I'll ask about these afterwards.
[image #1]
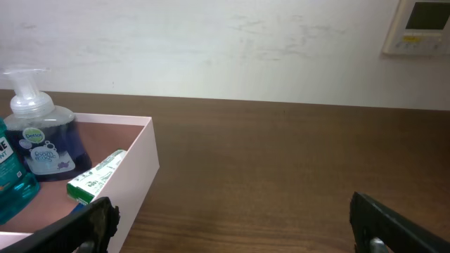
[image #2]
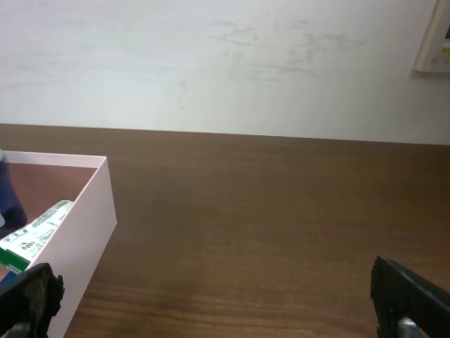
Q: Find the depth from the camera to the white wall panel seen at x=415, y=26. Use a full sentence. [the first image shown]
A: The distance between the camera and the white wall panel seen at x=415, y=26 comes out to 49.2 cm.
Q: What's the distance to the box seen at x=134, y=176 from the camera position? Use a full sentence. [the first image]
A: The box seen at x=134, y=176 is at a depth of 27.3 cm.
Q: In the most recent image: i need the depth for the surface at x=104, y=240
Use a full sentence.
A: The surface at x=104, y=240 sits 32.6 cm from the camera.
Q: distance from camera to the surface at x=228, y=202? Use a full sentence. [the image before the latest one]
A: The surface at x=228, y=202 appears at a camera distance of 31.6 cm.
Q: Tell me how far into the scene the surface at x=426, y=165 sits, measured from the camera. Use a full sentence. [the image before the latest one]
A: The surface at x=426, y=165 lies at roughly 39.8 cm from the camera.
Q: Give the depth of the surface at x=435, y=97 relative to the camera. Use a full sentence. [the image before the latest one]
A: The estimated depth of the surface at x=435, y=97 from the camera is 58.4 cm.
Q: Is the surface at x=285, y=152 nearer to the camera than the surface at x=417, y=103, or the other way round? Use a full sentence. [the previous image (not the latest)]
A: When the surface at x=417, y=103 and the surface at x=285, y=152 are compared by distance to the camera, the closer is the surface at x=285, y=152.
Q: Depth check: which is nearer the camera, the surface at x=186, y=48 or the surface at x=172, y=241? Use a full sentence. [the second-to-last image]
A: Of the surface at x=186, y=48 and the surface at x=172, y=241, the camera is closer to the surface at x=172, y=241.
